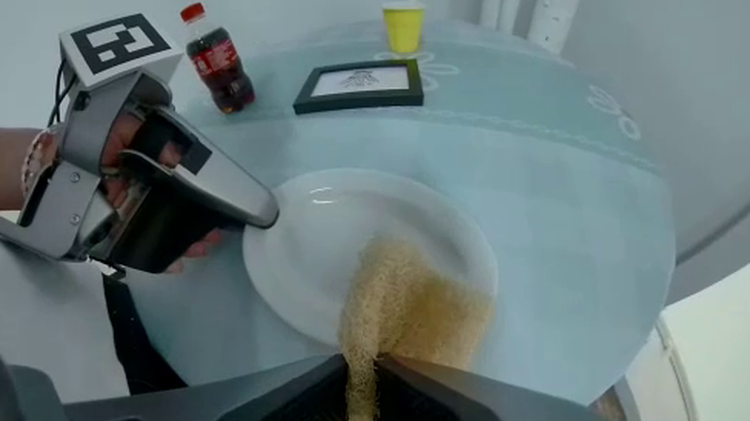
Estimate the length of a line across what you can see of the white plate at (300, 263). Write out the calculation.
Actual span ≈ 15.0 cm
Edge pixels: (252, 280), (464, 214)
Apparent span = sqrt((464 - 252)^2 + (280 - 214)^2) = 222 px
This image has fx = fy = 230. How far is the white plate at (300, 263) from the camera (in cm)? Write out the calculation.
Depth = focal length * actual span / apparent span = 230 * 15.0 / 222 = 15.5 cm
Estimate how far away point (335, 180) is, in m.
0.18
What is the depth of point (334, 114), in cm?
25.0
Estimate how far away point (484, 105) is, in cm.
23.0
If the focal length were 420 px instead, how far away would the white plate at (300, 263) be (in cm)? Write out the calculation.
Depth = focal length * actual span / apparent span = 420 * 15.0 / 222 = 28.4 cm
